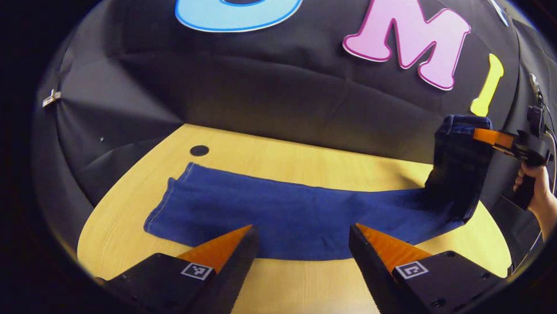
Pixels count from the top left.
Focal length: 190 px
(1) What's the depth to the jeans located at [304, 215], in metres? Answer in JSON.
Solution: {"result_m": 0.329}
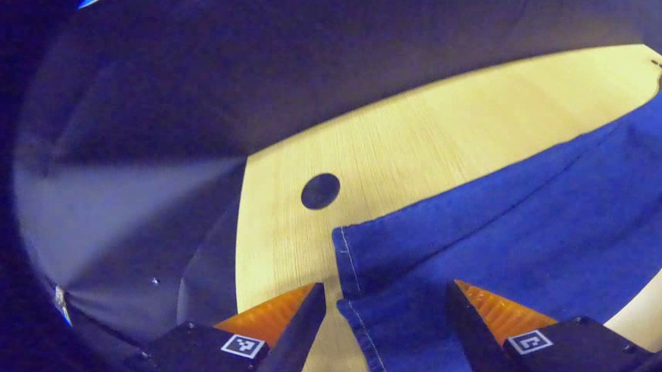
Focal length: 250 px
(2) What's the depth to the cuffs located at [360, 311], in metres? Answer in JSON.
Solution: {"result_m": 0.208}
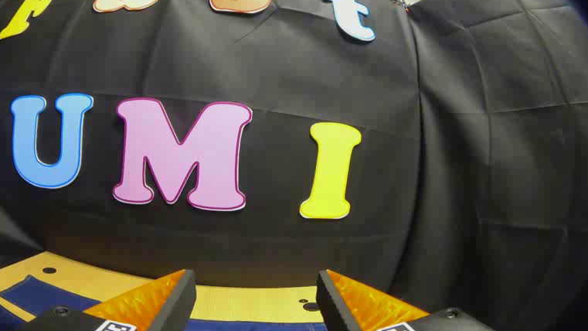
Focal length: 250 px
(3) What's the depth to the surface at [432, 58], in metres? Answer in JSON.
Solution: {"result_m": 0.764}
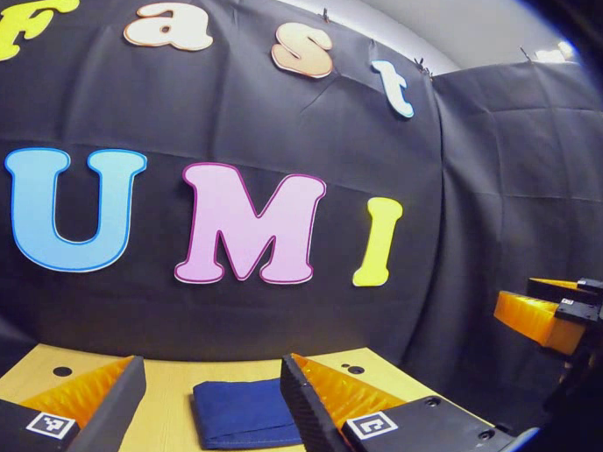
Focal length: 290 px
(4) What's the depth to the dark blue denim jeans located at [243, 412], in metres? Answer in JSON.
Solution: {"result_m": 0.460}
